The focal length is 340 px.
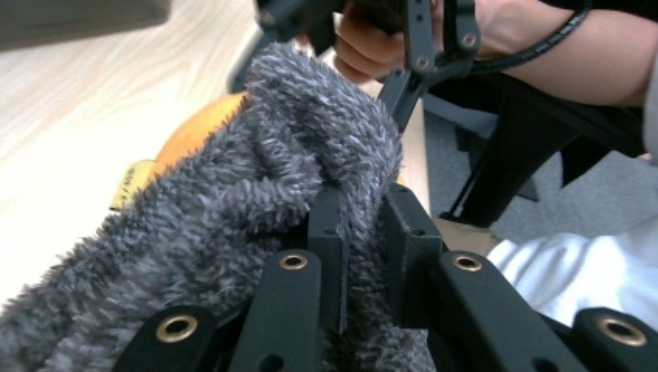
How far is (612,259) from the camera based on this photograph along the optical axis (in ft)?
1.014

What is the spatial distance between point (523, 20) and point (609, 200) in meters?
1.662

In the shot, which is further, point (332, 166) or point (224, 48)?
point (224, 48)

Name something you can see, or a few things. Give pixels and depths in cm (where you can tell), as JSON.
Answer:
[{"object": "grey cloth", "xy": [256, 177], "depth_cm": 8.3}, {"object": "orange toy", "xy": [194, 127]}]

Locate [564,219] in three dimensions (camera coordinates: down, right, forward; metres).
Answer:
(0.133, 0.942, 1.340)

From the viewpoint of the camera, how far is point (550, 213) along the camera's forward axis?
4.407 feet

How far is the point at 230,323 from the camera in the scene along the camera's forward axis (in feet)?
0.202

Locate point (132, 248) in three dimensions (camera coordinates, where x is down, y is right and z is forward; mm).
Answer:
(16, -49, 83)

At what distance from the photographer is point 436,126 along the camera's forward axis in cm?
154.2

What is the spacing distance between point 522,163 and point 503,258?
14.1 cm

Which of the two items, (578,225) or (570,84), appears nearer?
(570,84)

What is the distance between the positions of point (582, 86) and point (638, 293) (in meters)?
0.193

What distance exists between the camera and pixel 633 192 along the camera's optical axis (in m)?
1.599

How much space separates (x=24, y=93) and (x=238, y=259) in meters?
0.267

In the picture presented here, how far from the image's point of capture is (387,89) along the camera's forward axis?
0.140 metres

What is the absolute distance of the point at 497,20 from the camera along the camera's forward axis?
0.274 meters

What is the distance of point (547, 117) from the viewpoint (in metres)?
0.382

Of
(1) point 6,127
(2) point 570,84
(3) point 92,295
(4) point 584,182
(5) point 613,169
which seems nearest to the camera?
(3) point 92,295
